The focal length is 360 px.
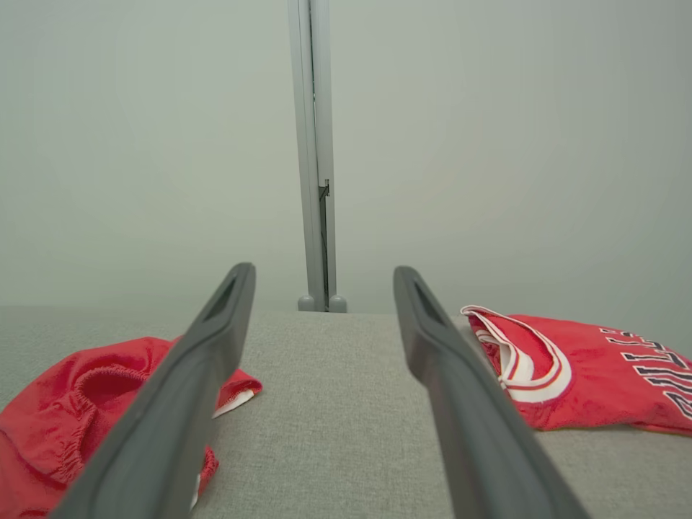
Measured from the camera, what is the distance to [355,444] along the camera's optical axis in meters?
0.280

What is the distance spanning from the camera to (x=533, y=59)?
1.900 ft

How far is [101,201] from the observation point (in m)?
0.750

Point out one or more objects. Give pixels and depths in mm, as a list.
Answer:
- jersey (595, 373): 331 mm
- garment (64, 419): 224 mm

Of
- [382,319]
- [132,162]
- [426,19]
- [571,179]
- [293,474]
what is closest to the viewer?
[293,474]

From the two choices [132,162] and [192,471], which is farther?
[132,162]

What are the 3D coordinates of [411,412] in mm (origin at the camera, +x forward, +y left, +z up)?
(312, -58, -134)

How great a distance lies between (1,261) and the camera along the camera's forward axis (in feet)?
2.765

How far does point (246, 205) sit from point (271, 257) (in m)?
0.124

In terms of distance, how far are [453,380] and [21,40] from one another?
0.992 metres

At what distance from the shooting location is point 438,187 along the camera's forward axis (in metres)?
0.670

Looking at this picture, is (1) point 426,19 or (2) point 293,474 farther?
(1) point 426,19

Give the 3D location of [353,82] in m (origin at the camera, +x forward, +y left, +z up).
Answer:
(0.617, -0.013, 0.313)

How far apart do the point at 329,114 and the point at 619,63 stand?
0.482 metres

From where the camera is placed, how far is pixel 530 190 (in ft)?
2.152

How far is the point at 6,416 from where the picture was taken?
0.226 meters

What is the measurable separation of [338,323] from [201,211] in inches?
17.40

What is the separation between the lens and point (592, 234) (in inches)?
26.51
